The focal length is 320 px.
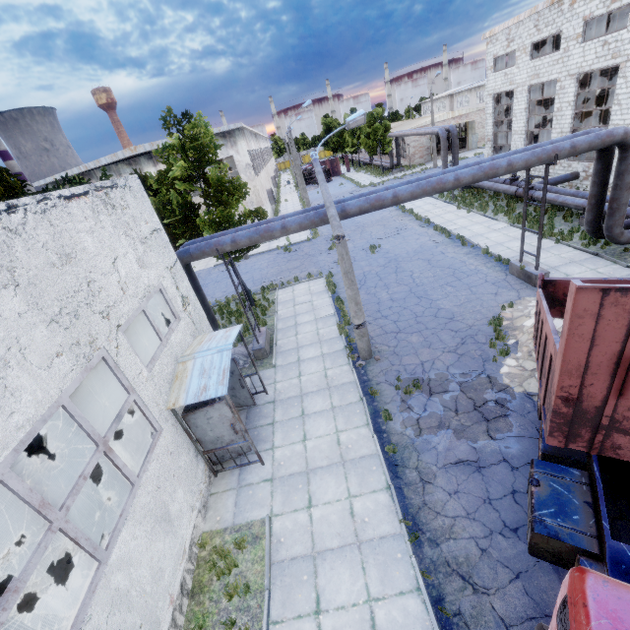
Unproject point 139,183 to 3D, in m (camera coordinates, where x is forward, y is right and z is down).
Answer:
(9.44, -5.26, -3.94)

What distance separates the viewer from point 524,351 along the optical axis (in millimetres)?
10133

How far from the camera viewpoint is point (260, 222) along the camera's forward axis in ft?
39.9

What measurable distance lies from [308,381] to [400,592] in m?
6.69

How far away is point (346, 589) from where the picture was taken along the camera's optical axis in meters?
6.22

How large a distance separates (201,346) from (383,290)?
33.1ft

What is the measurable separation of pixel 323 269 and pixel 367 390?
11.9 meters

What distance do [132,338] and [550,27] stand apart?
33.2 metres

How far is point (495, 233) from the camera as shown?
19.0m

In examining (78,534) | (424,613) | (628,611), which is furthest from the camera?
(424,613)

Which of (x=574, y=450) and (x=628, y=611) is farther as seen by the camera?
(x=574, y=450)

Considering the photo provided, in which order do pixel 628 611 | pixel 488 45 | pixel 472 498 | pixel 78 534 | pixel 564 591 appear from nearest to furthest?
pixel 628 611 → pixel 564 591 → pixel 78 534 → pixel 472 498 → pixel 488 45

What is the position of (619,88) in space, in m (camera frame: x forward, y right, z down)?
(17.58, 17.00, -12.66)

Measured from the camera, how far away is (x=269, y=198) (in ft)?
127

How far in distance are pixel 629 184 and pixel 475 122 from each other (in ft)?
142

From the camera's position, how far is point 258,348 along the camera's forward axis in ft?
44.2

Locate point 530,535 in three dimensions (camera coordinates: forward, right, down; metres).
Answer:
(5.15, 3.52, 3.61)

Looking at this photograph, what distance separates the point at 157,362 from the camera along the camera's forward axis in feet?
25.9

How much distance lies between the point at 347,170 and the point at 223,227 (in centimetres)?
5177

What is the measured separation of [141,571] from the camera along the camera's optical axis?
568 centimetres

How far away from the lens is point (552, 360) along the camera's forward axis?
465cm

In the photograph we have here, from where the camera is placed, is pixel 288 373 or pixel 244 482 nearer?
pixel 244 482

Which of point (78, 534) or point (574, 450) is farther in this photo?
point (574, 450)
